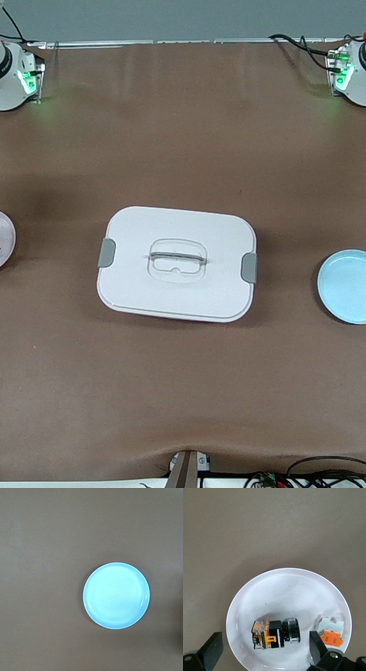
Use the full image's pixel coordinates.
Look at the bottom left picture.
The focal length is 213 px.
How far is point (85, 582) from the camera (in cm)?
59.8
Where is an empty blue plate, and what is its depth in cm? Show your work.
Pixel: (117, 596)
Opposite edges: (82, 596), (149, 596)
Size in the image = 149 - 82 = 67 px
True size ≈ 18.7 cm
Depth = focal length * true size / size in the image = 213 * 18.7 / 67 = 59.4 cm
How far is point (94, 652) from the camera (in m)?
0.624
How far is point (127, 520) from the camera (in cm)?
58.0
